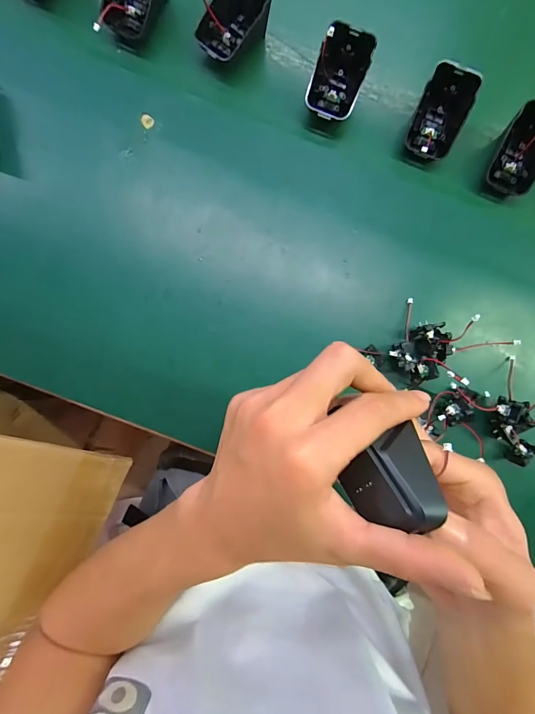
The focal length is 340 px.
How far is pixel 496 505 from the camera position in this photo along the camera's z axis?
0.613 ft

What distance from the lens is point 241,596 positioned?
1.071 ft

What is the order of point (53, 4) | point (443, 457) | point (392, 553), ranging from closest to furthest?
point (392, 553), point (443, 457), point (53, 4)

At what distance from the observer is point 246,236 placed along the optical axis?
0.310m

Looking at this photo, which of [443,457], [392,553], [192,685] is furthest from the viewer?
[192,685]

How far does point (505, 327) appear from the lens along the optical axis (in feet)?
1.035

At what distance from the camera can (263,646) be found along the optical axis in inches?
11.14

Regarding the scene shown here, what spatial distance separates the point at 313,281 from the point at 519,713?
0.355m

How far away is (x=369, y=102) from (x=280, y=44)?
10.2 cm

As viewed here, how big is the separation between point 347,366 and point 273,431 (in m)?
0.046

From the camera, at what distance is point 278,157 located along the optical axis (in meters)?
0.317

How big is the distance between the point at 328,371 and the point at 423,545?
85 millimetres

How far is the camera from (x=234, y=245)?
31.0 cm

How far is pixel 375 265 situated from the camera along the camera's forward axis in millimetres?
314

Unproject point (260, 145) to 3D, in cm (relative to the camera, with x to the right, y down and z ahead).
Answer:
(-0.6, -19.5, 31.6)

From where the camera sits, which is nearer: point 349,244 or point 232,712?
point 232,712

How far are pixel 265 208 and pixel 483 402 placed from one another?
0.878ft

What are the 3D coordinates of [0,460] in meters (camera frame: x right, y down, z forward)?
(-0.209, 0.081, 0.268)

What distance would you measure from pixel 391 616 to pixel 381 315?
28.3cm

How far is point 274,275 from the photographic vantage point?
0.314 m

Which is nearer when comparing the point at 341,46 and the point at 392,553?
the point at 392,553

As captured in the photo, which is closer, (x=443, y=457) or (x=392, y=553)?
(x=392, y=553)

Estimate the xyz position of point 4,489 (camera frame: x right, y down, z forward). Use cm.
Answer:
(-20.9, 10.6, 27.2)
